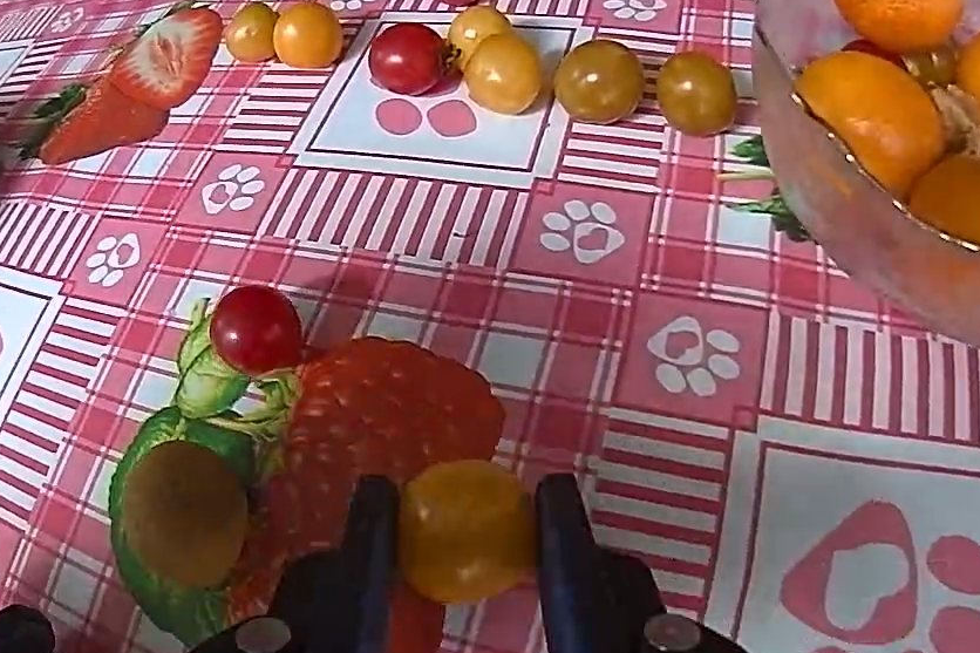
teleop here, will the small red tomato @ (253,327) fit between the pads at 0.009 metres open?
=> Nope
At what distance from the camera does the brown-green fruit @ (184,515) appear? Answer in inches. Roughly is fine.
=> About 5 inches
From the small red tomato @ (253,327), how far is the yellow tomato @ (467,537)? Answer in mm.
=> About 67 millimetres
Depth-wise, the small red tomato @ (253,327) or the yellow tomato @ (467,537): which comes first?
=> The yellow tomato
